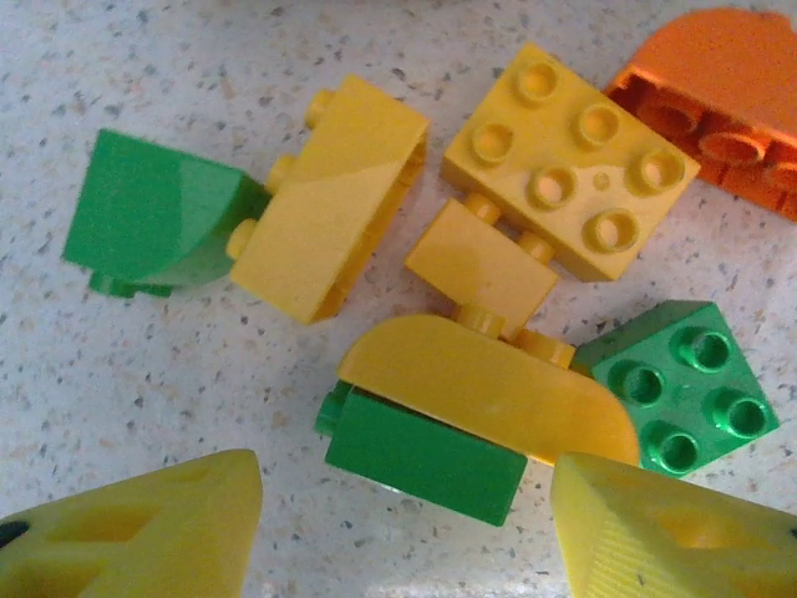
- How is the green four-stud square positioned relative to the camera? Give its x, y, z in mm, where the axes are x forward, y left, z up.
= (105, -61, -20)
